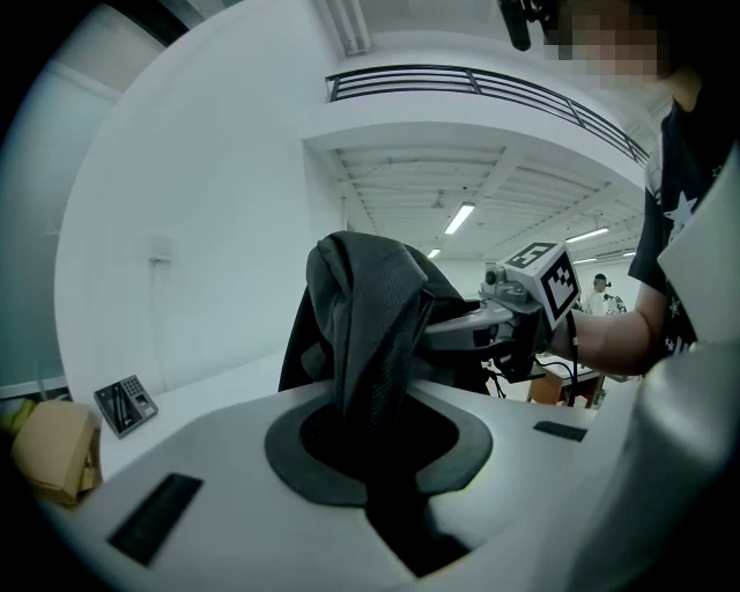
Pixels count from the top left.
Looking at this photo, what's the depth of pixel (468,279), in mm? Maybe 5194 millimetres.
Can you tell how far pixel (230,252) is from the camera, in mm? 672 millimetres or so.
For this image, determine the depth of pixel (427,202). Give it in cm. Its depth is about 267.5 centimetres.
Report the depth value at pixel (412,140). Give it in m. It's about 1.393 metres away.
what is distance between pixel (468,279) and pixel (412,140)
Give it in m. About 4.797 metres apart.
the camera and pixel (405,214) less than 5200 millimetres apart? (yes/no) yes
